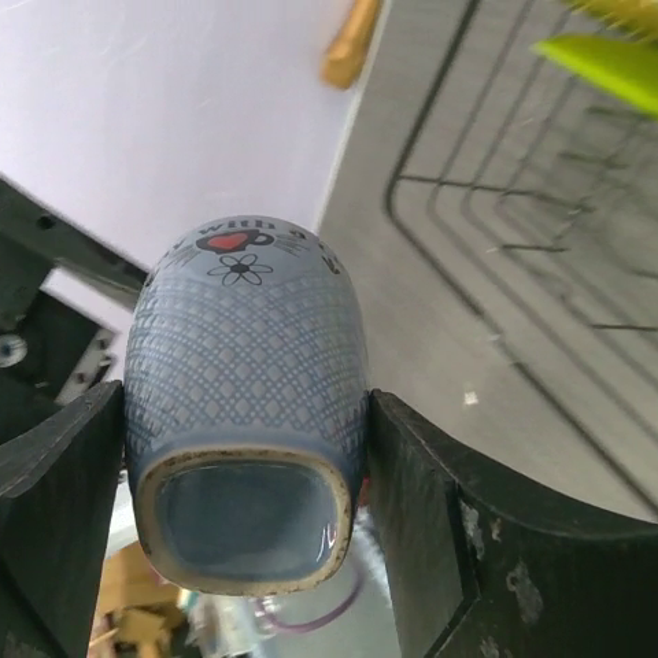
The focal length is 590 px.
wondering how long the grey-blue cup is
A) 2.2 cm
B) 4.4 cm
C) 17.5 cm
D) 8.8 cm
D)
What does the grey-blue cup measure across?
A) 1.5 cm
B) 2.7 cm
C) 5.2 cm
C)
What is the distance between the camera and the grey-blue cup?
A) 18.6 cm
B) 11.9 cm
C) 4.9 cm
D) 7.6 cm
B)
